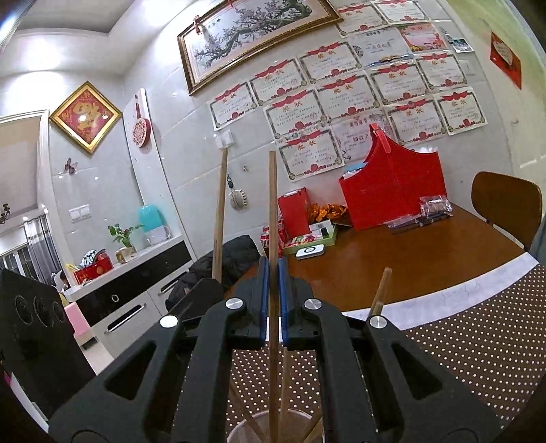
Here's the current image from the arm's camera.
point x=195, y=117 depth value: 44 inches
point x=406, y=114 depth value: 29 inches
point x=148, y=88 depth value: 47 inches
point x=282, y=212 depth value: 35 inches
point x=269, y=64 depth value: 35 inches
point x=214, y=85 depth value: 40 inches
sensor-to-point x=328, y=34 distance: 29 inches
